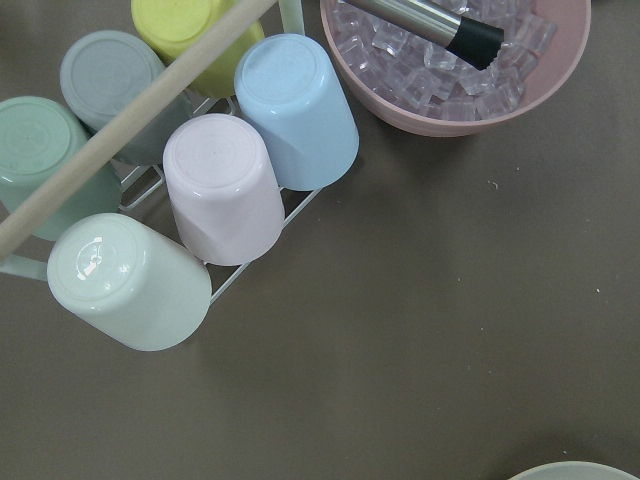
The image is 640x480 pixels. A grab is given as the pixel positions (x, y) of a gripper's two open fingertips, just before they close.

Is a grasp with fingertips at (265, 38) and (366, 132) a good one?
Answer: No

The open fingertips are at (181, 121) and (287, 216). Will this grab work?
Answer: Yes

